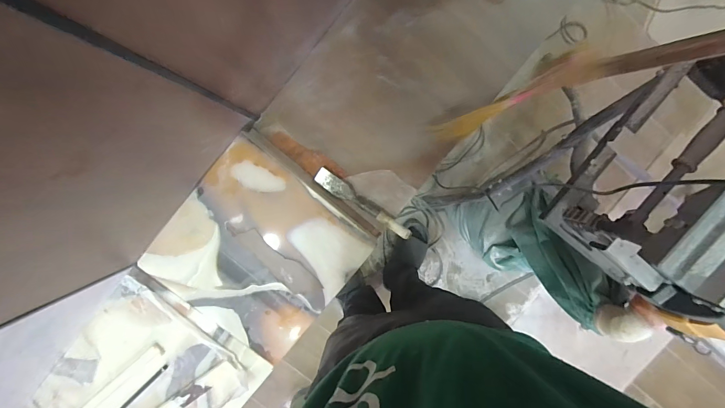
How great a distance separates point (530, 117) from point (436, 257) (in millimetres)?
604

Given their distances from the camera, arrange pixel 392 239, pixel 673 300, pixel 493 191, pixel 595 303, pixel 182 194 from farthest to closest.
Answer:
pixel 392 239
pixel 493 191
pixel 182 194
pixel 595 303
pixel 673 300

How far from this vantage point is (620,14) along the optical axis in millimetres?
1166

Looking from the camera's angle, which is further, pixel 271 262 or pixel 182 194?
pixel 182 194

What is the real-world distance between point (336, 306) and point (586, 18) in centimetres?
135.7

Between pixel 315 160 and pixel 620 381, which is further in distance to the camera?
pixel 620 381

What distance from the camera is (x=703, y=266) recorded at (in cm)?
42.1

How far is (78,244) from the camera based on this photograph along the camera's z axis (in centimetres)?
63.9

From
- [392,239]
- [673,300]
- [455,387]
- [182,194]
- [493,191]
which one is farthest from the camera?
[392,239]

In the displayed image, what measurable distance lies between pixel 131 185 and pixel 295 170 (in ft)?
1.156

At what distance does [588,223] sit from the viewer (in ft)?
2.103

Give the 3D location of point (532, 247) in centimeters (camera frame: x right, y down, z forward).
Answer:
(51.5, 13.3, 102.3)

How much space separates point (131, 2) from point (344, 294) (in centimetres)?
105.7

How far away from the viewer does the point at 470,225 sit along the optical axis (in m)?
1.228

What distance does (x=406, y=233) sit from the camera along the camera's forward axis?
86.3 centimetres

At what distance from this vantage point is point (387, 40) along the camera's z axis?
2.660 feet

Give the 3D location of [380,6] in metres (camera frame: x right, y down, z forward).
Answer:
(0.041, -0.464, 0.792)

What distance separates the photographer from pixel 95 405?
86.7cm

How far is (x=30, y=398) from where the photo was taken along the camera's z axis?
0.824m

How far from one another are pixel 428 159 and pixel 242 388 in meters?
0.732

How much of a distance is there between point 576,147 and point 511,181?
195 mm

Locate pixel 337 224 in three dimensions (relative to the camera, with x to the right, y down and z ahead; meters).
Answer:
(-0.062, 0.051, 0.824)
